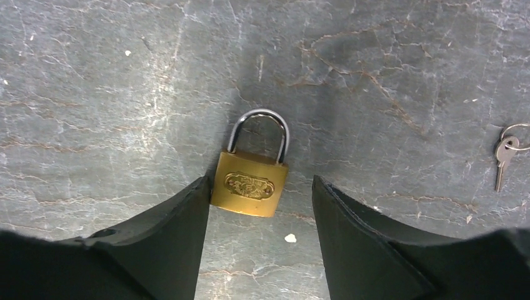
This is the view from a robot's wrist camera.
- From the camera's view, to catch the brass padlock before it topples sideways into the silver key @ x=505, y=153, put the support on its left or right side?
= right
- If a flashlight at the steel shackle were aimed straight at the silver key @ x=505, y=153, which way across the photo would its beam point, left or right?
= right
